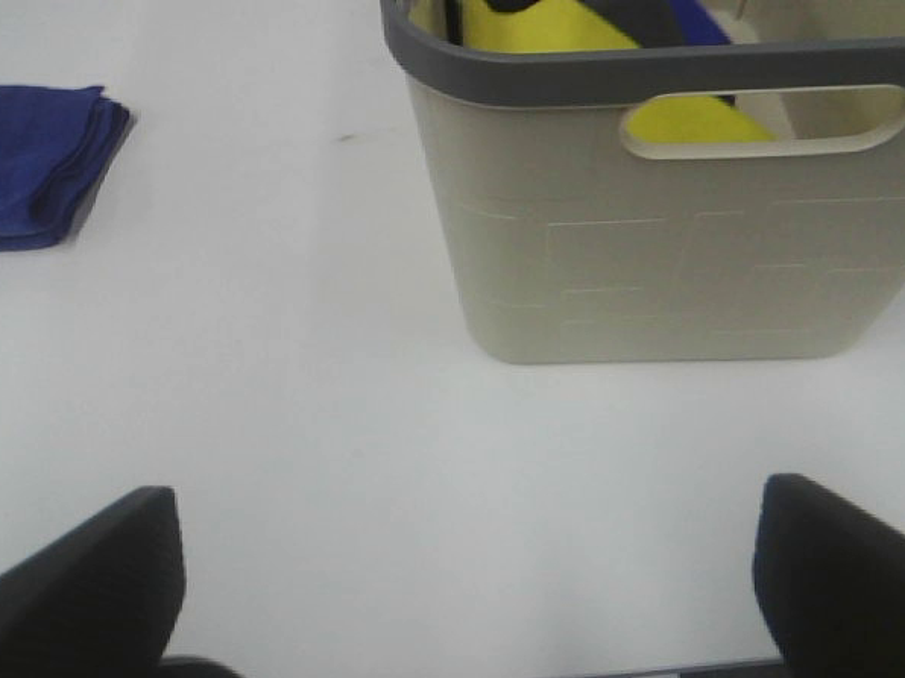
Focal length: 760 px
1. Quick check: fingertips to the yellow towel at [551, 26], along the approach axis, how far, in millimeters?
approx. 358 mm
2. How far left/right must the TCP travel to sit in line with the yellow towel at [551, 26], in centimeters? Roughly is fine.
6 cm to the right
